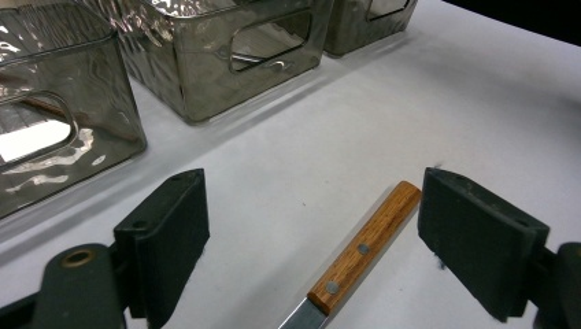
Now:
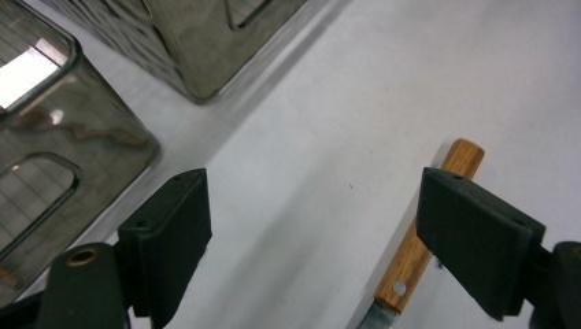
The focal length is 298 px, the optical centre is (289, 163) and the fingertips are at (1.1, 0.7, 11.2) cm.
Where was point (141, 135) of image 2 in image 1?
[136, 132]
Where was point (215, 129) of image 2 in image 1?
[198, 144]
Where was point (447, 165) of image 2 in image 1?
[389, 197]
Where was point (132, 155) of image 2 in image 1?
[119, 146]
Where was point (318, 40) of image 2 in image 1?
[298, 101]
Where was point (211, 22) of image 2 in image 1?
[215, 59]
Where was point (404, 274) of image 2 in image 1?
[338, 276]
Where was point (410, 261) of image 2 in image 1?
[345, 266]
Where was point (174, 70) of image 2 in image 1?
[178, 88]
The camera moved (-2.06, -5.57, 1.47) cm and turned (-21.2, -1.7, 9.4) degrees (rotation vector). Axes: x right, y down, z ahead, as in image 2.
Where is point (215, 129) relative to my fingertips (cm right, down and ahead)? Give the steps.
Match in image 1: (198, 144)
Lens distortion: small
Without the rotation = (198, 144) rotated by (21.2, 1.7, -9.4) degrees = (188, 43)
Shift in y = 43 - 129 = -86 px
Pixels from centre = 43 - 163 = -120 px
Depth = (focal length * move down - pixels from centre * move ahead) / shift = (298 * (-5.57) - (-120) * 1.47) / (-86) = (-1659.86 - (-176.4)) / (-86) = -1483.46 / (-86) = 17.2 cm
Right of the camera = (x - centre x) * depth / focal length = (215 - 289) * 17.2 / 298 = -4.3 cm
Down from the camera = (y - centre y) * depth / focal length = (129 - 163) * 17.2 / 298 = -2.0 cm
Offset = (right, down, depth) - fingertips = (-4.3, -2.0, 17.2) - (1.1, 0.7, 11.2) = (-5.4, -2.7, 6.0) cm
Between the fingers? no
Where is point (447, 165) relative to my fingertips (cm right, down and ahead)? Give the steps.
Match in image 1: (389, 197)
Lens distortion: small
Without the rotation = (389, 197) rotated by (21.2, 1.7, -9.4) degrees = (398, 66)
Shift in y = 66 - 165 = -99 px
Pixels from centre = 66 - 163 = -97 px
Depth = (focal length * move down - pixels from centre * move ahead) / shift = (298 * (-5.57) - (-97) * 1.47) / (-99) = (-1659.86 - (-142.59)) / (-99) = -1517.27 / (-99) = 15.3 cm
Right of the camera = (x - centre x) * depth / focal length = (447 - 289) * 15.3 / 298 = 8.1 cm
Down from the camera = (y - centre y) * depth / focal length = (165 - 163) * 15.3 / 298 = 0.1 cm
Offset = (right, down, depth) - fingertips = (8.1, 0.1, 15.3) - (1.1, 0.7, 11.2) = (7.0, -0.6, 4.1) cm
Between the fingers? no
